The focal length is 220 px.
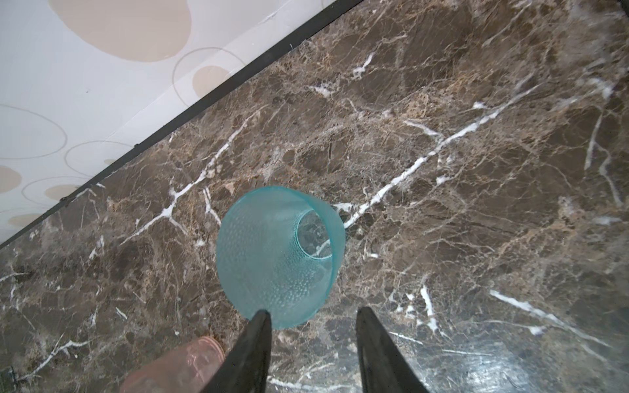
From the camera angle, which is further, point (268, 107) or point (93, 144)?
point (93, 144)

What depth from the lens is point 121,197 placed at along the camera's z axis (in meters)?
0.329

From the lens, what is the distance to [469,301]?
7.88 inches

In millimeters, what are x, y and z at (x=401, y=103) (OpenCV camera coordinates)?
(89, -86, 224)

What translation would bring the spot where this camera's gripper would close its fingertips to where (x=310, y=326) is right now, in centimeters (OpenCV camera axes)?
(-0.3, 8.5, 14.7)

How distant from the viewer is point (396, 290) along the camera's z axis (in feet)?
0.715

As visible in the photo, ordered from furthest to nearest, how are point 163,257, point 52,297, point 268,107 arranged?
point 52,297 > point 163,257 > point 268,107

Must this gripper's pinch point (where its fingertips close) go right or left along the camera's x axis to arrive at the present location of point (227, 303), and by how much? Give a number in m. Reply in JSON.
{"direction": "left", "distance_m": 0.105}

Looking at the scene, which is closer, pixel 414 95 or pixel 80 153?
pixel 414 95

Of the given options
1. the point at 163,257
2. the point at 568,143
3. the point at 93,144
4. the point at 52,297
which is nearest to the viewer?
the point at 568,143

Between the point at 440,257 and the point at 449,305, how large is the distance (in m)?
0.041

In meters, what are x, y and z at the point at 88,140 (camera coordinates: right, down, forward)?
(-0.325, -0.073, 0.318)

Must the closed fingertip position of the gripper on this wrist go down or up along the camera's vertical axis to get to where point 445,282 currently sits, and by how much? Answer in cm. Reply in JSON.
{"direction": "down", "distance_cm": 2.7}

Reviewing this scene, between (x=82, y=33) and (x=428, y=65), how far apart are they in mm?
331

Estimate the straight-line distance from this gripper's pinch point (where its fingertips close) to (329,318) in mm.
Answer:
160

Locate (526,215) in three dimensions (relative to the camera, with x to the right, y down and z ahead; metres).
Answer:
(0.185, 0.017, 0.191)

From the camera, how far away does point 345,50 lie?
242mm

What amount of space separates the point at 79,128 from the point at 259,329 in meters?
0.385

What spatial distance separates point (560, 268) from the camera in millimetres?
183

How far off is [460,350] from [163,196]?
15.04 inches

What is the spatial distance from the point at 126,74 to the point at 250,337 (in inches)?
12.58

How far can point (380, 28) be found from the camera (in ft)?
0.764

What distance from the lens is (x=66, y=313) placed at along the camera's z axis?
0.352m

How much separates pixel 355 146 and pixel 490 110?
0.124 metres

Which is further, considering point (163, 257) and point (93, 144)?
point (93, 144)

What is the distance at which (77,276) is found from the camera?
34.9 centimetres

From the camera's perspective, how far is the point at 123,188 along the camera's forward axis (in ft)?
1.080
